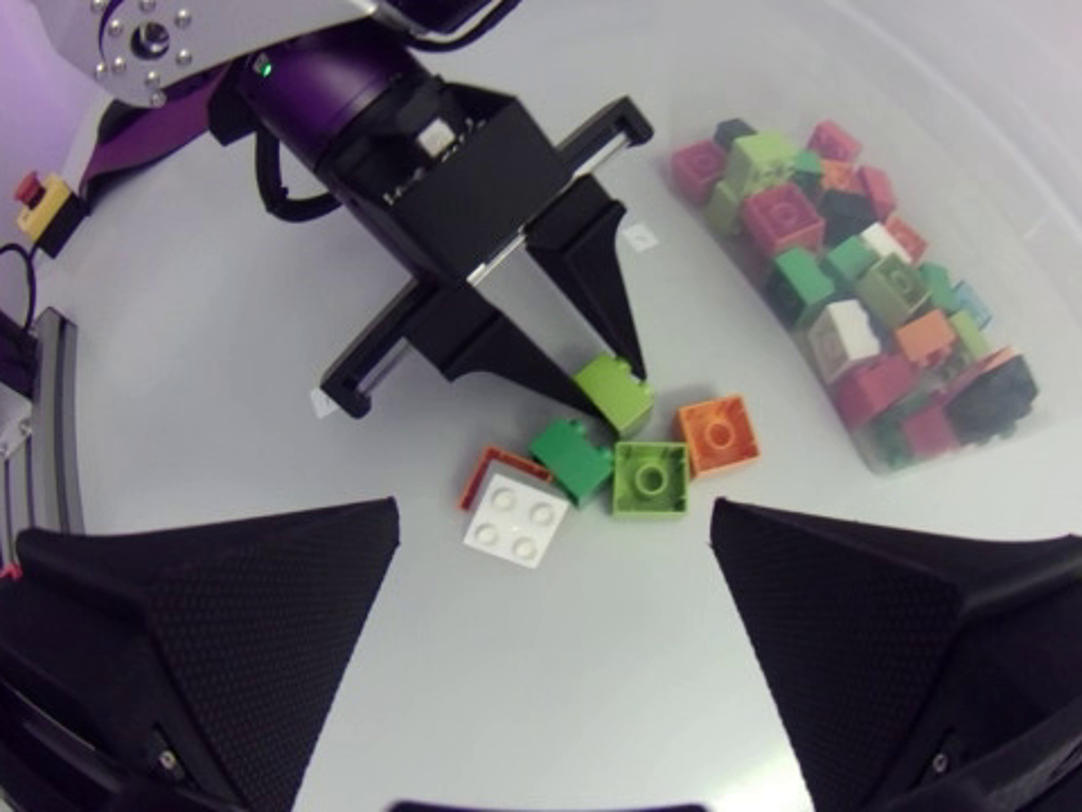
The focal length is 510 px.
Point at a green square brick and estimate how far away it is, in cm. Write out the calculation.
Location: (650, 483)
Opposite edges: (651, 443), (651, 515)
Apparent span = 515 - 443 = 72 px
Real span ≈ 3.2 cm
Distance = focal length · real span / apparent span = 510 · 3.2 / 72 = 22.7 cm
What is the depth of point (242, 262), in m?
0.301
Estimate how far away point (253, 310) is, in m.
0.283
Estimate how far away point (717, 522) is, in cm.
10.8
